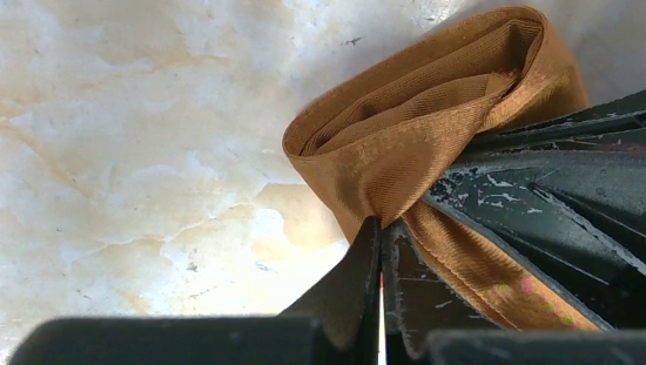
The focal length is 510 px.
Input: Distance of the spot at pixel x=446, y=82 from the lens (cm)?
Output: 14.2
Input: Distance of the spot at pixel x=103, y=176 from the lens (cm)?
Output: 15.3
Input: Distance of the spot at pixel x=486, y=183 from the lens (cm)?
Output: 14.0
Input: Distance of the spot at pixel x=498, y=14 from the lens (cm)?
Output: 14.2
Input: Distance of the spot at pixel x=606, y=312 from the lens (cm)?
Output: 13.9
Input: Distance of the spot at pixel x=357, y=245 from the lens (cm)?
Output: 12.0
